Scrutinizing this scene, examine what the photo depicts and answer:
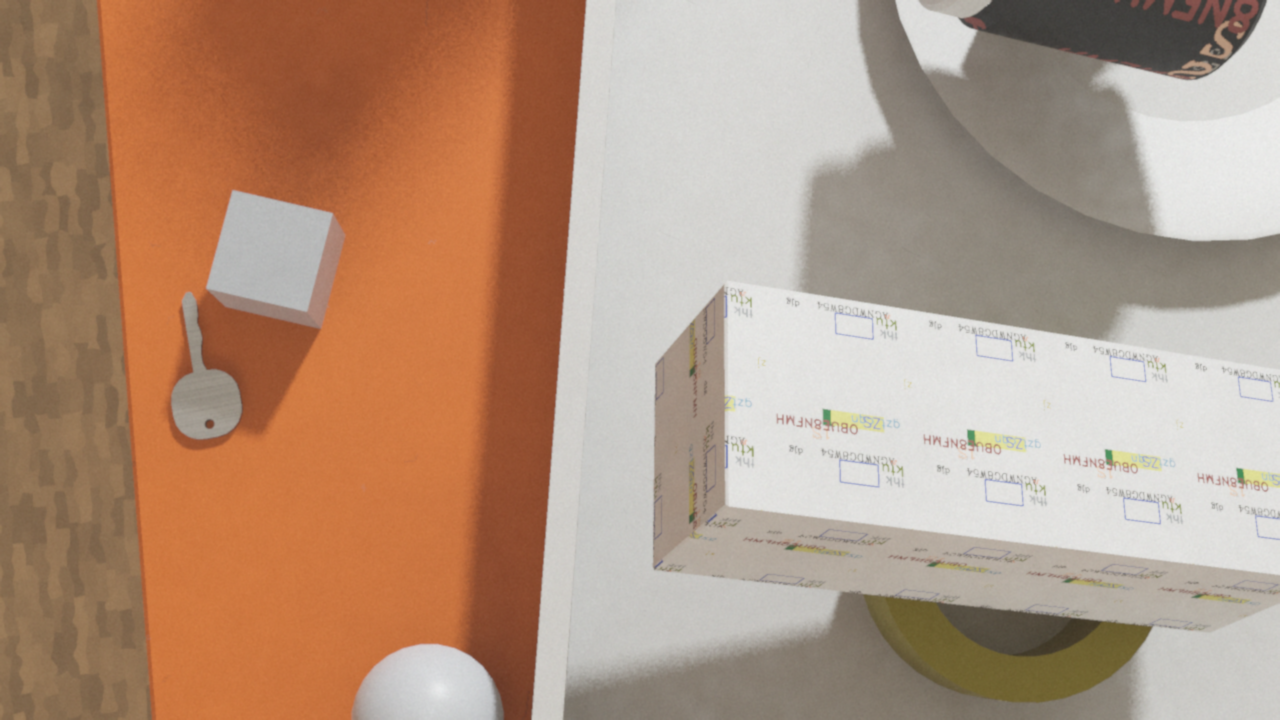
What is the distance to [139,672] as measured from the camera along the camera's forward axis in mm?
1337

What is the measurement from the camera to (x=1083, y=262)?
2.479 ft

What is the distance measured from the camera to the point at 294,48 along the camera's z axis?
0.761 meters

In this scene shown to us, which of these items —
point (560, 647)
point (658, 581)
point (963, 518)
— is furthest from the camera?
point (658, 581)

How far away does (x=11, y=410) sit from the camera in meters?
1.362

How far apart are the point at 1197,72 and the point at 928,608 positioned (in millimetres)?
223

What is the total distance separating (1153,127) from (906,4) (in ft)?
0.375

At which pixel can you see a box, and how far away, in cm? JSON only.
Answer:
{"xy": [964, 463], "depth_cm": 58.8}

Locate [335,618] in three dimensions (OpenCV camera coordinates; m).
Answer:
(-0.119, 0.101, 0.727)

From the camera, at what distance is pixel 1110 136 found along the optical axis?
75.5 centimetres

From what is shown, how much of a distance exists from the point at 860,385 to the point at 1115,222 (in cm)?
20.0

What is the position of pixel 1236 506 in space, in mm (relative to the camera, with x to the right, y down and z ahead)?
(198, 49, 616)

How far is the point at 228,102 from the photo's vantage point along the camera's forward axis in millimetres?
757

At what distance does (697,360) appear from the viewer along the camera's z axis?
1.972 feet

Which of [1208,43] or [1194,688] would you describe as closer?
[1208,43]

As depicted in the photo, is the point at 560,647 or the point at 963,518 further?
the point at 560,647

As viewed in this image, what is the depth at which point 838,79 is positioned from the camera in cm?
76.4

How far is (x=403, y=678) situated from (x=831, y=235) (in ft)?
0.808
